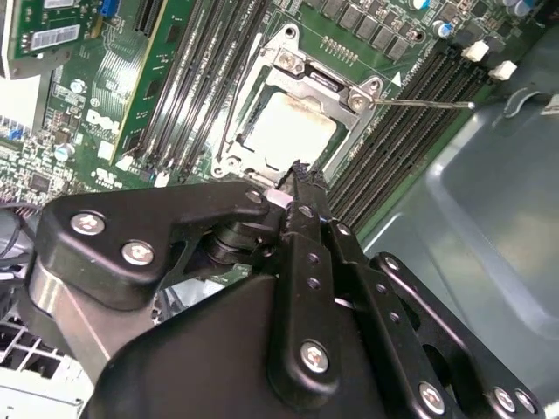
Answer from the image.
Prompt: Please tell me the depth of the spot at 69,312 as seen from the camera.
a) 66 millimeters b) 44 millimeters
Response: a) 66 millimeters

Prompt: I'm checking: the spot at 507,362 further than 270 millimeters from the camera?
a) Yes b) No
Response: b) No

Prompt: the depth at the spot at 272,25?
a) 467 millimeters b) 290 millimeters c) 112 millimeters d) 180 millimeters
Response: d) 180 millimeters

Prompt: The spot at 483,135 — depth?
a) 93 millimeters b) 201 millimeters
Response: b) 201 millimeters

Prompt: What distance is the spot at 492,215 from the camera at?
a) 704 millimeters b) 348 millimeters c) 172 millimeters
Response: c) 172 millimeters

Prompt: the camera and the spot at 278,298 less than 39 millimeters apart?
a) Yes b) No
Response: b) No

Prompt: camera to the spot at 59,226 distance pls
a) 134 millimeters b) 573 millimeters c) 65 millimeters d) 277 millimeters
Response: c) 65 millimeters

